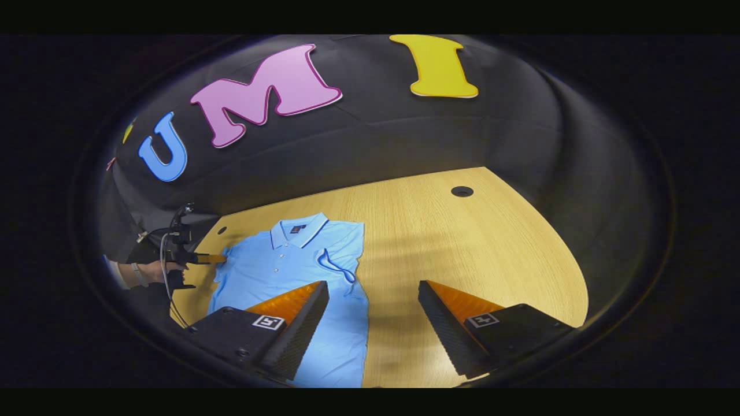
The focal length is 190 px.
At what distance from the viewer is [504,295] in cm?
21.5

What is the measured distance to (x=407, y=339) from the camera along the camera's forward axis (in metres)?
0.210

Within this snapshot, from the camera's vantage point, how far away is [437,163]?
0.521m

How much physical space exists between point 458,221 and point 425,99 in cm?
33.7

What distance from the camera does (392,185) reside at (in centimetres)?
55.3

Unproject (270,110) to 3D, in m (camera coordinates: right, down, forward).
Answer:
(-0.245, -0.283, 0.336)

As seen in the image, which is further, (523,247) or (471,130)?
(471,130)

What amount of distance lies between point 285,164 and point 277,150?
0.063 m

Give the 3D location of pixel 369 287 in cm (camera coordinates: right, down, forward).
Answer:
(-0.2, 15.2, 30.6)

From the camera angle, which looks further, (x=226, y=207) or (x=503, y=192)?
(x=226, y=207)

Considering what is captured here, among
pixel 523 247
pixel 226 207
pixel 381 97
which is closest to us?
pixel 523 247

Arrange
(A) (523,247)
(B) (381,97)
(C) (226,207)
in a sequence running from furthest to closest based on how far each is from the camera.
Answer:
(C) (226,207)
(B) (381,97)
(A) (523,247)

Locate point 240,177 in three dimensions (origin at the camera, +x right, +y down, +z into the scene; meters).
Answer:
(-0.444, -0.138, 0.505)

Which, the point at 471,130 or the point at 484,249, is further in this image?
the point at 471,130

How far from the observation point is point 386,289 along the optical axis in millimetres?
296

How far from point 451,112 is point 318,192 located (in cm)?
50.6

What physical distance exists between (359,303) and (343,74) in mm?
517

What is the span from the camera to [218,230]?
64.1 centimetres

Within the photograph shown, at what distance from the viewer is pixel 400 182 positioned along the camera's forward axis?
557 mm

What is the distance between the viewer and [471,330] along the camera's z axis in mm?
64

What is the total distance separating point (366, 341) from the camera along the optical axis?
0.219 m

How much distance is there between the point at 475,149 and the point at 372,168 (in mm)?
332

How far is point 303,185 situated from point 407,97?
0.439 metres
